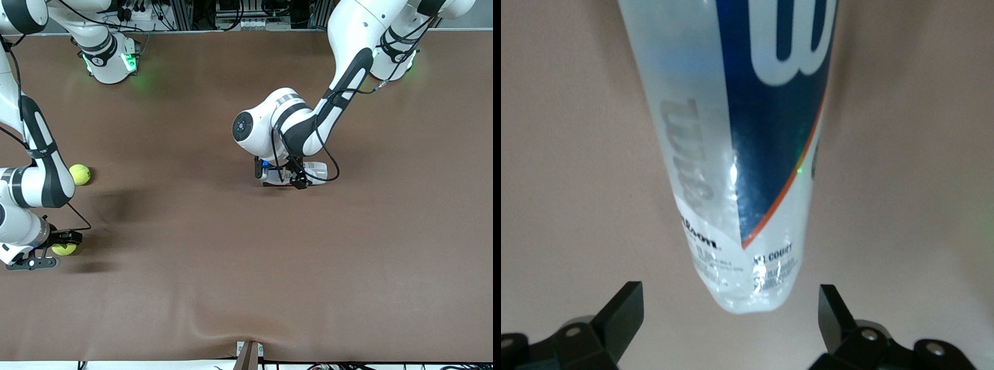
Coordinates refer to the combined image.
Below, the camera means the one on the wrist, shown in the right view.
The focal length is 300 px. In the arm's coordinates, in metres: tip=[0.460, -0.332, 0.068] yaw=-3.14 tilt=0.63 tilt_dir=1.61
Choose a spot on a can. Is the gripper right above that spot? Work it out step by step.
Can: at (740, 147)
Spot straight below the gripper: (731, 289)
Error right in the picture ≈ 0.009 m
Error up in the picture ≈ 0.097 m
Picture right, in the arm's axes = (cos(yaw), sin(yaw)) = (cos(-3.14), sin(-3.14)) = (-1.000, -0.002)
Picture up, in the arm's axes = (-sin(yaw), cos(yaw)) = (0.002, -1.000)
Move = error right × picture right + error up × picture up = 0.009 × (-1.000, -0.002) + 0.097 × (0.002, -1.000) = (-0.009, -0.097) m
Goal = tip + move = (0.460, -0.332) + (-0.009, -0.097) = (0.451, -0.429) m
Distance to move = √((-0.009)² + (-0.097)²) = 0.097 m
Lined up (within 0.02 m)? 0.097 ≥ 0.02, so no
